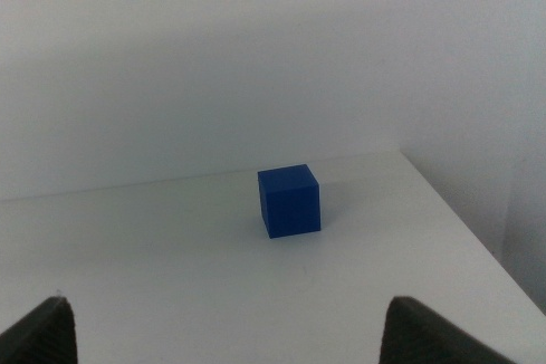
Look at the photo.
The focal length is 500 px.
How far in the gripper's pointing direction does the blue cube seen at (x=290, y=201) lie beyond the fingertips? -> 0.342m
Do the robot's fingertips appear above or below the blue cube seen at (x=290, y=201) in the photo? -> below
